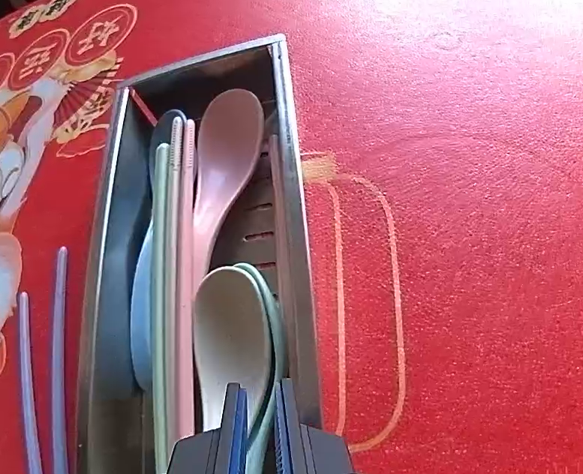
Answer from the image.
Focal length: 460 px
Say how far the steel tray at <107, 257> is from the pink spoon at <223, 167>.
It's about 3 inches.

Say how far the white spoon at <227, 317> is from the spot at <51, 283>.
It's about 5 inches.

Say how far the spot at <262, 179> is from the blue spoon at <145, 302>.
It's about 3 inches.

Say how far the spot at <395, 32> is from the spot at <318, 205>.
It's about 5 inches.

